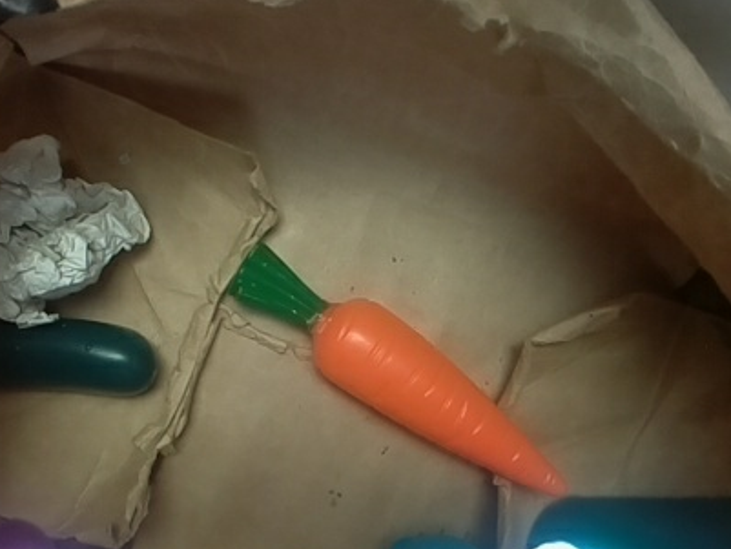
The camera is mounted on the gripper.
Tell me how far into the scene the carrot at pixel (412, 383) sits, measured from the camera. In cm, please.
around 18.4 cm
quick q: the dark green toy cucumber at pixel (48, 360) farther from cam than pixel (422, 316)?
no
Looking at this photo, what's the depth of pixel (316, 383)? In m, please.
around 0.200 m
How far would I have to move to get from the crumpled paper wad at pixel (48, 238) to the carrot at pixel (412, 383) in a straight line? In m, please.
around 0.119 m
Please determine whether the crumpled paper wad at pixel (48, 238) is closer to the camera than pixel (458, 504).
yes
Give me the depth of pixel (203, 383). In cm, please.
around 19.3 cm
